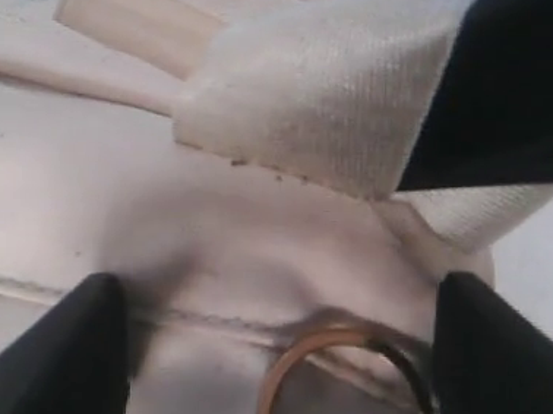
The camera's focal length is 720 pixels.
**Camera-to-surface at 2,357 range?**
3.6 in

**Guess how far the surface at 523,407 is from the lens.**
3.4 in

**what depth is the surface at 479,348 at**
4.0 in

**Find the distance between the surface at 104,411 and the camera.**
4.3 in

